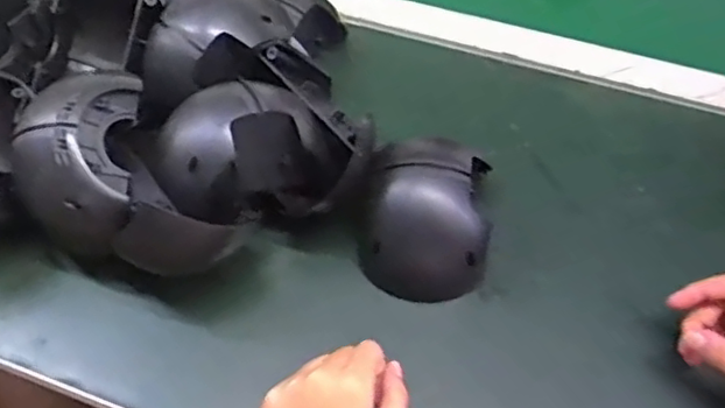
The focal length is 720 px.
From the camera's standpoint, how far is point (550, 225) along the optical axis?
21.80 inches

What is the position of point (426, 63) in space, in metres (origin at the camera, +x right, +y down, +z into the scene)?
(0.056, -0.123, 0.632)

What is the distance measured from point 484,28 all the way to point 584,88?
10.9cm

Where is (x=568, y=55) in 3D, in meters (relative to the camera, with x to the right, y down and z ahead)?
(0.183, -0.132, 0.645)

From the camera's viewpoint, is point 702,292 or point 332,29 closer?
point 702,292

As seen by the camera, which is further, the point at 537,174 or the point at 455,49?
the point at 455,49

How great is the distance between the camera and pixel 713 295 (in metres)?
0.454

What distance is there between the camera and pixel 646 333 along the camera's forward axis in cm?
50.5

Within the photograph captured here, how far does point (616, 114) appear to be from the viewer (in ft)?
2.005

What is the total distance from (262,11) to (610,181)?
30.7 cm

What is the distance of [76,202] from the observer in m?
0.462

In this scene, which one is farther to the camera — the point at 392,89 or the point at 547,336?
the point at 392,89

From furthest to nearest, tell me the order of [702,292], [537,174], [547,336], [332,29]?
[332,29] > [537,174] > [547,336] > [702,292]

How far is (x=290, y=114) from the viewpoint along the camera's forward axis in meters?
0.495

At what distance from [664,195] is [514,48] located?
187 millimetres

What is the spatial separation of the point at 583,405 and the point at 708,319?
0.101 metres

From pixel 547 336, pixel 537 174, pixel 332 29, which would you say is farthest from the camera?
pixel 332 29

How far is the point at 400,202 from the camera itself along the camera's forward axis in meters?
0.509

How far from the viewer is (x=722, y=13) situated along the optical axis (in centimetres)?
82.4

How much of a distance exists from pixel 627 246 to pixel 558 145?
0.101 meters

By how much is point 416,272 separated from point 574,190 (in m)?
0.157

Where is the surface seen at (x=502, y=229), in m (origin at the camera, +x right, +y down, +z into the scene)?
(0.106, 0.019, 0.546)

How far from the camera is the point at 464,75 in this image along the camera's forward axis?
62.5cm
